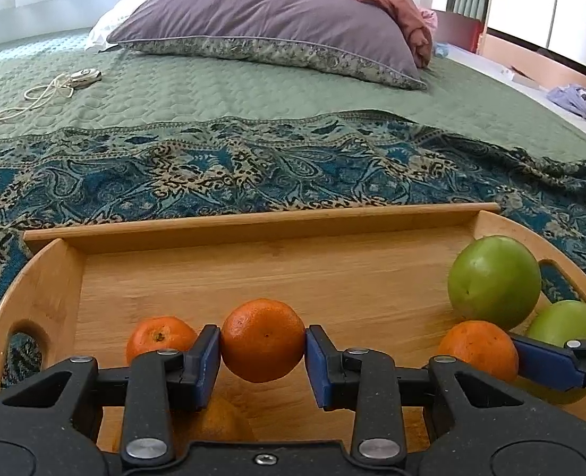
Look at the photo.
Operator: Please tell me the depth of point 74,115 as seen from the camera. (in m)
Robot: Around 0.426 m.
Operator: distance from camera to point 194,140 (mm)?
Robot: Around 387 mm.
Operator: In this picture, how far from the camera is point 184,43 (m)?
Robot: Around 0.724 m.
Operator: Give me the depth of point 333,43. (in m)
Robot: Around 0.702 m.
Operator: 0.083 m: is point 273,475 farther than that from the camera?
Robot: No.
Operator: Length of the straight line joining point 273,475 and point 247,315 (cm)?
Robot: Around 8.8 cm.
